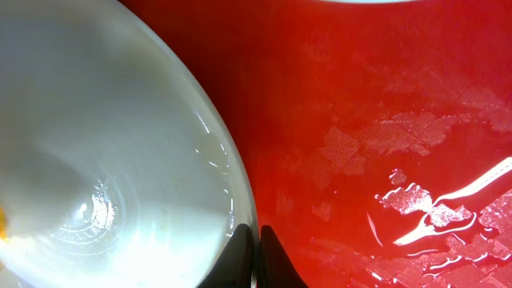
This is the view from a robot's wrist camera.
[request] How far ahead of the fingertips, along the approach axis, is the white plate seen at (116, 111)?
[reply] 2 cm
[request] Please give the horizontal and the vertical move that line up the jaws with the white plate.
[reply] Left 5 cm and up 4 cm
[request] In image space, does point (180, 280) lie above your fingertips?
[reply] No
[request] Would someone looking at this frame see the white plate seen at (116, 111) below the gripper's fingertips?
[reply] No
